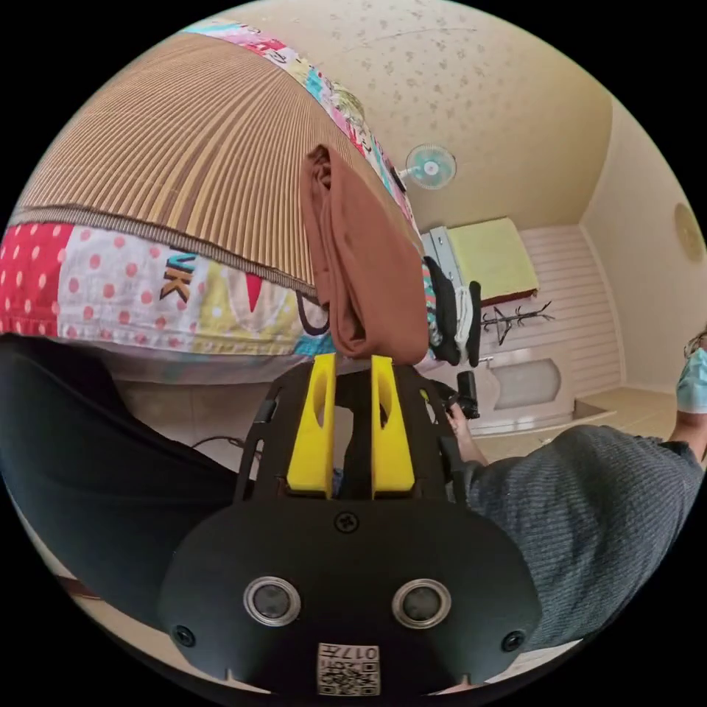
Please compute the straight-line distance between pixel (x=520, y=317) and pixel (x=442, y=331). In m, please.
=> About 2.12 m
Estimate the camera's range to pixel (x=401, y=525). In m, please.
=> About 0.04 m
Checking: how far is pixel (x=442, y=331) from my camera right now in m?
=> About 0.85 m
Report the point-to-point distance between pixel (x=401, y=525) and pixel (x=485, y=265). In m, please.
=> About 2.86 m
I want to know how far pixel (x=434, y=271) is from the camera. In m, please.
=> About 0.79 m
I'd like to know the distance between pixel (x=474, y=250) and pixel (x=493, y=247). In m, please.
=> About 0.26 m
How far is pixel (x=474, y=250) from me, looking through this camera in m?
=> About 2.15 m
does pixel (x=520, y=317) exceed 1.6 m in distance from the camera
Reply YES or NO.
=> YES
